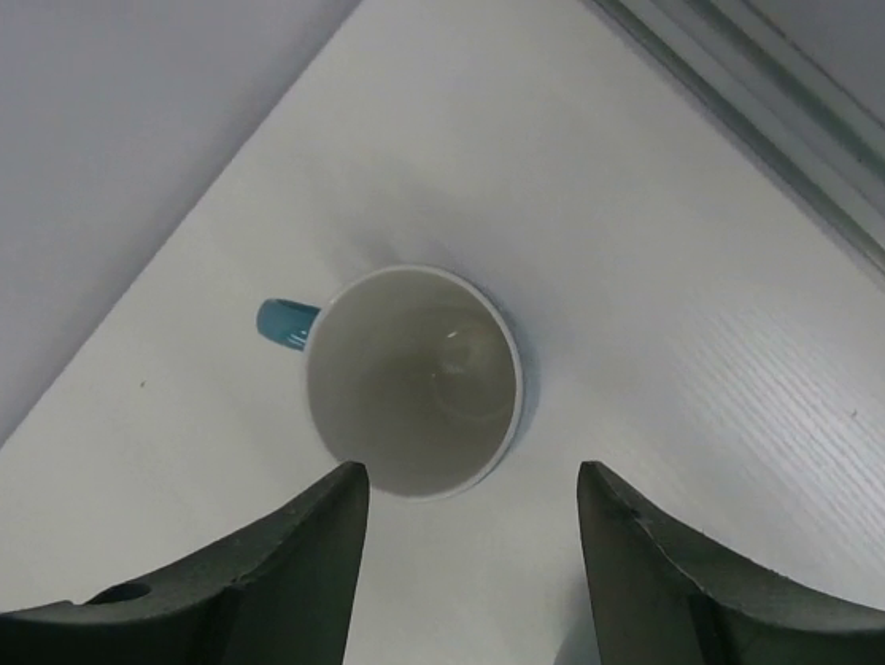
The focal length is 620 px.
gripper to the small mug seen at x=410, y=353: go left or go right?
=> Pretty sure it's left.
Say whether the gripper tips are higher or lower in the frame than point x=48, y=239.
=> In the frame, the gripper tips appear lower than point x=48, y=239.
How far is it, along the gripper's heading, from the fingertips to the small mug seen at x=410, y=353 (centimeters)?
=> Roughly 12.1 cm.
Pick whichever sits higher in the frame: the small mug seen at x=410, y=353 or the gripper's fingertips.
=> The small mug seen at x=410, y=353 is higher in the frame.
